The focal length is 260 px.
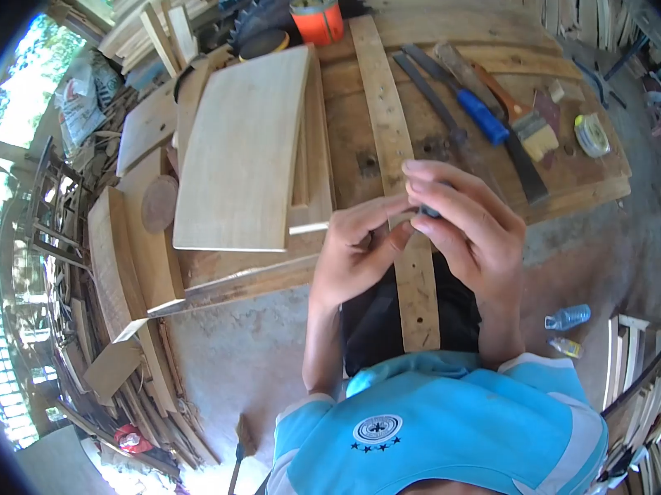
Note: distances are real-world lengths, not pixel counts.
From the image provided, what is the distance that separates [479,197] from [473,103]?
0.222 meters

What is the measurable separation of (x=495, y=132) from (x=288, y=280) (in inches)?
12.56

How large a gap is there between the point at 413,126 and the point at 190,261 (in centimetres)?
36.2

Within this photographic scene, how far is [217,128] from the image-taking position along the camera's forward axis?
271 mm

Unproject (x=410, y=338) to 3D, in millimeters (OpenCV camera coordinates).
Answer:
(85, 99, 254)

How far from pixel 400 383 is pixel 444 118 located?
0.349 metres

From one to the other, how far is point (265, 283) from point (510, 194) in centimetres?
33.7

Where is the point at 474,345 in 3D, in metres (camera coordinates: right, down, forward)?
(0.201, 0.139, 0.300)

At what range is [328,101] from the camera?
31.1cm

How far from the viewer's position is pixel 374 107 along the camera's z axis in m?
0.282

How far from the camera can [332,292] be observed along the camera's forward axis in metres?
0.222

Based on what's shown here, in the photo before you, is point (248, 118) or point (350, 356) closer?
point (248, 118)

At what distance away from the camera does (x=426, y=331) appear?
250 millimetres

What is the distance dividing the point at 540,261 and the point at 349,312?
3.257ft

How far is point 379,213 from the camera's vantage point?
0.194 meters

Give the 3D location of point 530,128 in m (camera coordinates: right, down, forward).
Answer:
(0.265, -0.165, 0.235)

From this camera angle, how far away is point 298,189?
0.840 ft

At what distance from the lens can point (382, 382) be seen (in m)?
0.319

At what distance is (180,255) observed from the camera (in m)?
0.344
